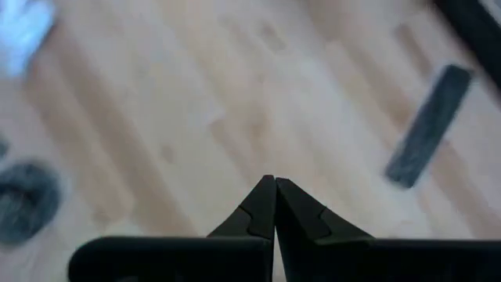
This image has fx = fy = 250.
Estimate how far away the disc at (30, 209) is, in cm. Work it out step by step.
Physical size ≈ 8.2 cm
Edges: (30, 160), (30, 238)
Size in the image = 238 − 160 = 78 px
Distance from the camera = focal length × physical size ÷ size in the image = 250 × 8.2 ÷ 78 = 26.3 cm
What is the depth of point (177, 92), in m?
0.26
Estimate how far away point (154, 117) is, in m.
0.26
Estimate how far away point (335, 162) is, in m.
0.25
